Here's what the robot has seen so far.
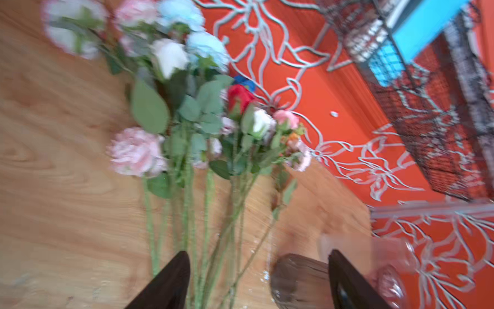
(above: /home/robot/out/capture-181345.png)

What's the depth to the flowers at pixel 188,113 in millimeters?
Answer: ~287 mm
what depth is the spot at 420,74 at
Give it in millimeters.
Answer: ~368 mm
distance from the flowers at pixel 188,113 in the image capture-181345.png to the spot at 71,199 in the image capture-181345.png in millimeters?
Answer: ~176 mm
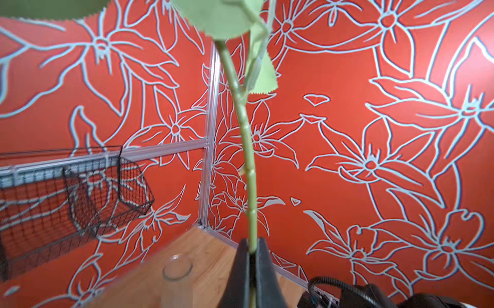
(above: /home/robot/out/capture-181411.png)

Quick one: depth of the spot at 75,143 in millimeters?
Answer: ~411 mm
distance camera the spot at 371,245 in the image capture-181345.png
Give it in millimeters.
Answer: ~432 mm
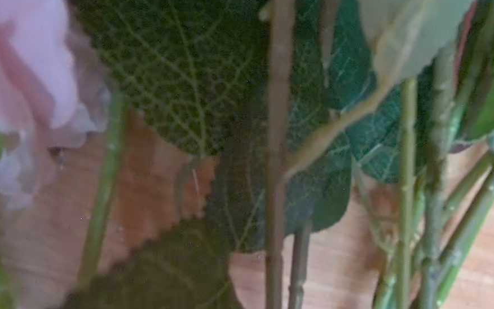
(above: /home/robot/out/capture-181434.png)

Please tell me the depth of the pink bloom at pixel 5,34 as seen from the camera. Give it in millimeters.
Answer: ~64 mm
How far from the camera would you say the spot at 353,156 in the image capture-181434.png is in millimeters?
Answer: ~119 mm
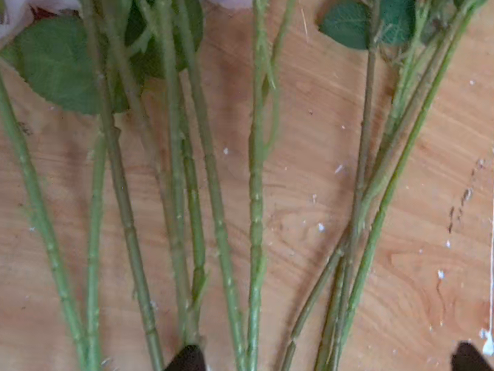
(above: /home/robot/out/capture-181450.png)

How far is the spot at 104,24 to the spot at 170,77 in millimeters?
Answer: ~29 mm
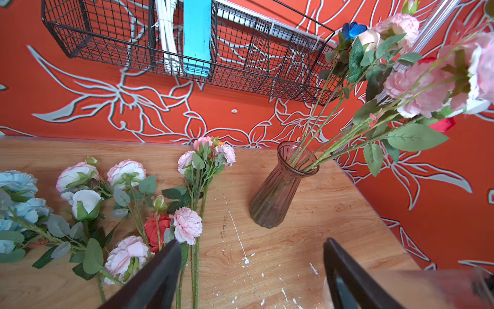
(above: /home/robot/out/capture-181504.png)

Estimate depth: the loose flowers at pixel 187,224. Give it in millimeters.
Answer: ~342 mm
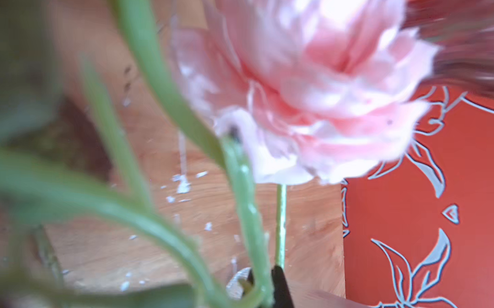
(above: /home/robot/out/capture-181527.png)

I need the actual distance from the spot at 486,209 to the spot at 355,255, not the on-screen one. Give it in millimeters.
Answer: ~333 mm
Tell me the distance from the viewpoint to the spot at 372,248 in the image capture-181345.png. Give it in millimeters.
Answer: ~427 mm
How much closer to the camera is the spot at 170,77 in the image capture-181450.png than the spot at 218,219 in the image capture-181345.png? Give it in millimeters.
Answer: 199 mm
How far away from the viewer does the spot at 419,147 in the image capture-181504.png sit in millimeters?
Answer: ~276 mm
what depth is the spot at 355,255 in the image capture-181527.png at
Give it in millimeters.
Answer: ~659 mm
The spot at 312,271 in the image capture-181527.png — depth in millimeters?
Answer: ~403 mm
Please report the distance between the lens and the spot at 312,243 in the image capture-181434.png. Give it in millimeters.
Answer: ~122 mm
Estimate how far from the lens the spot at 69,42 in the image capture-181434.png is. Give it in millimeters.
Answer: ~69 mm
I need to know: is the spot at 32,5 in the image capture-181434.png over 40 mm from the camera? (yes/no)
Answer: Yes
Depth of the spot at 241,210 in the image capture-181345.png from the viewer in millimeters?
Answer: ~393 mm
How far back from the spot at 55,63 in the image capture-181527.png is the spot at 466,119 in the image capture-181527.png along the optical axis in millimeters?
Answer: ~414 mm
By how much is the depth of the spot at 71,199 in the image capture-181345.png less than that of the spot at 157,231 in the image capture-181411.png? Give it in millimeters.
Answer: 437 mm
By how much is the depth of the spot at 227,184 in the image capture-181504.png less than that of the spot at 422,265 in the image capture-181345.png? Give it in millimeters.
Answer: 107 mm
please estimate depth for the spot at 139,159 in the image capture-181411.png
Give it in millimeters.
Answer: ~539 mm
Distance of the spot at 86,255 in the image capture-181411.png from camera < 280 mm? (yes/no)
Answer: No
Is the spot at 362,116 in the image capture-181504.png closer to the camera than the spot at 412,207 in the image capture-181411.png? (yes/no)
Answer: Yes
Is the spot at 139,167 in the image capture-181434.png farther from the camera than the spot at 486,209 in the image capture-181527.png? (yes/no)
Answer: No
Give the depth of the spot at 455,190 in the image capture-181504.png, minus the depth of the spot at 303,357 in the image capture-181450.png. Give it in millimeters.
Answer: 308 mm
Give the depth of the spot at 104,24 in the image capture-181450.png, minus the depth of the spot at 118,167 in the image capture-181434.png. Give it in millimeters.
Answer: 50 mm
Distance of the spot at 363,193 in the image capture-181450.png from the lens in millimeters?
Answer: ~224 mm
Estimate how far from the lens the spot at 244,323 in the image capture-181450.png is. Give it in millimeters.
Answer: ~209 mm
